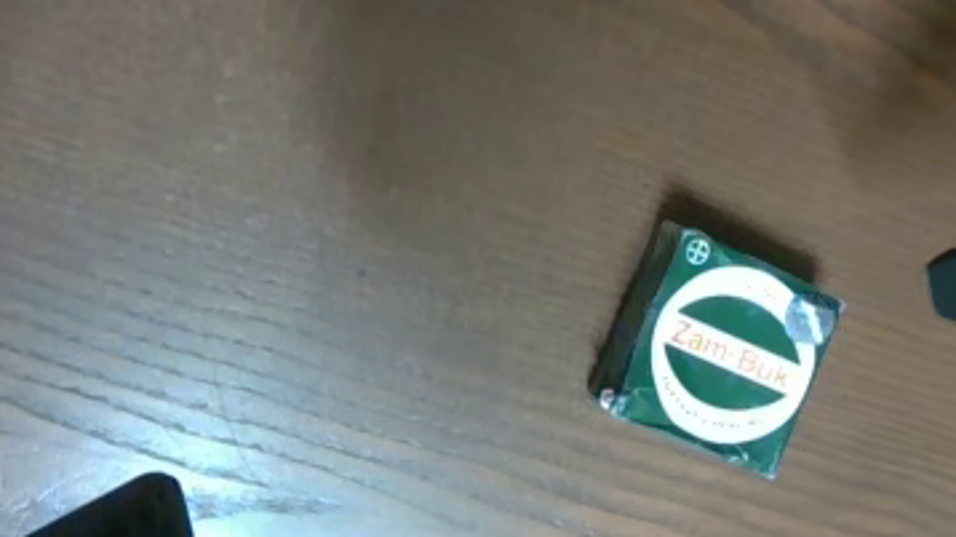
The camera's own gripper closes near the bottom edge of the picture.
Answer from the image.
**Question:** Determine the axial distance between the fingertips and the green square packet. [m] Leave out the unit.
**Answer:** 0.157

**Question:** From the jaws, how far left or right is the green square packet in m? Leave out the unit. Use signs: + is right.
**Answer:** +0.040

